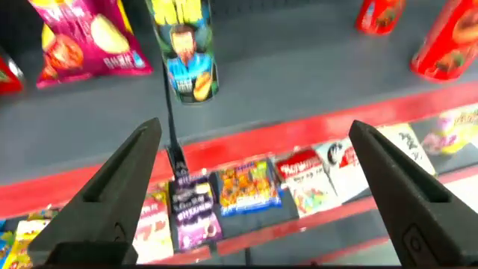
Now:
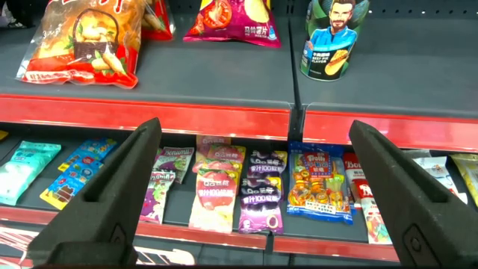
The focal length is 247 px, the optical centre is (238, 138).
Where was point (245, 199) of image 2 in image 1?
[179, 216]
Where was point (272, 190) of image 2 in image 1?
[203, 197]
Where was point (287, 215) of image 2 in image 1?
[223, 217]
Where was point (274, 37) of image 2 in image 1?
[141, 63]
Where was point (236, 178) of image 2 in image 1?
[164, 197]
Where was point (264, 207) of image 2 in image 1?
[199, 218]
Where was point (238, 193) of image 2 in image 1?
[171, 212]
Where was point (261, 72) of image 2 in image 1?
[133, 109]
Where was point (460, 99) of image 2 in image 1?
[319, 93]
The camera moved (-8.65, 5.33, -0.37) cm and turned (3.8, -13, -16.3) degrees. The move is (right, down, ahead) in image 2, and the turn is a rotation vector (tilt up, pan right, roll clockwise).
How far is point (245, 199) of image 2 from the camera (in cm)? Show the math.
Match in image 1: (179, 216)
Lens distortion: small
With the camera's turn undone = (179, 216) rotated by (-3.8, 13, 16.3) degrees = (213, 219)
Disparity in x = 213 − 245 = -32 px
Pixels from centre = 213 − 238 = -25 px
Depth = (focal length × move right − pixels from centre × move ahead) / disparity = (247 × (-8.65) − (-25) × (-0.37)) / (-32) = (-2136.55 − 9.25) / (-32) = -2145.8 / (-32) = 67.1 cm
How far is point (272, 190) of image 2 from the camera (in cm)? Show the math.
Match in image 1: (203, 197)
Lens distortion: small
With the camera's turn undone = (203, 197) rotated by (-3.8, 13, 16.3) degrees = (241, 209)
Disparity in x = 241 − 272 = -31 px
Pixels from centre = 241 − 238 = 3 px
Depth = (focal length × move right − pixels from centre × move ahead) / disparity = (247 × (-8.65) − 3 × (-0.37)) / (-31) = (-2136.55 − (-1.11)) / (-31) = -2135.44 / (-31) = 68.9 cm
